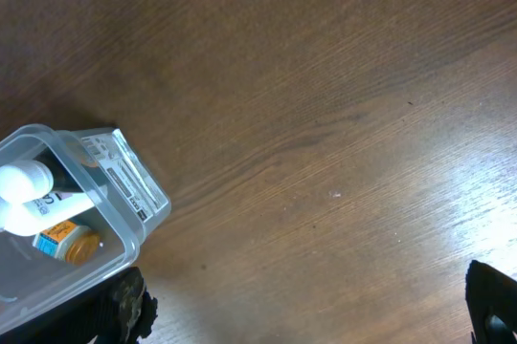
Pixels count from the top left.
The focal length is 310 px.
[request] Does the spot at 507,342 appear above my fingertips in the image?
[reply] No.
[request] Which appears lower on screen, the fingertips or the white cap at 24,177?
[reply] In the image, the fingertips appear lower than the white cap at 24,177.
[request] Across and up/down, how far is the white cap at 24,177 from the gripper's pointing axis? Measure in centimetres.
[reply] It's 19.5 cm to the left and 2.6 cm down in the gripper's frame.
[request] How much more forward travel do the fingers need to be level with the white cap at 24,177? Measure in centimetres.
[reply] Roughly 12.7 cm.
